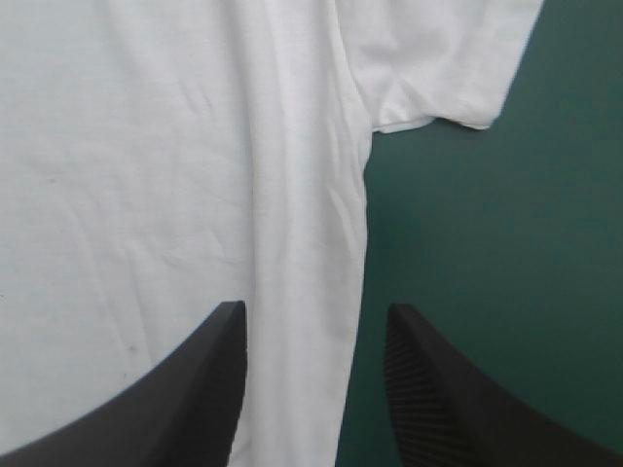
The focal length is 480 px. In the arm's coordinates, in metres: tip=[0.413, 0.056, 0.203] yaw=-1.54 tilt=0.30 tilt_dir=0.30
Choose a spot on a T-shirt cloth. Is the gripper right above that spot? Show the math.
T-shirt cloth: at (185, 140)
Where the gripper would land: (332, 258)
Error right in the picture ≈ -0.074 m
Error up in the picture ≈ 0.057 m
Picture right, in the arm's axes = (cos(yaw), sin(yaw)) = (cos(-1.54), sin(-1.54)) = (0.031, -1.000)
Picture up, in the arm's axes = (-sin(yaw), cos(yaw)) = (1.000, 0.031)
Move = error right × picture right + error up × picture up = -0.074 × (0.031, -1.000) + 0.057 × (1.000, 0.031) = (0.055, 0.076) m
Goal = tip + move = (0.413, 0.056) + (0.055, 0.076) = (0.468, 0.132) m
Length of the move = √(0.055² + 0.076²) = 0.094 m
Lined up (within 0.02 m)? 0.094 ≥ 0.02, so no
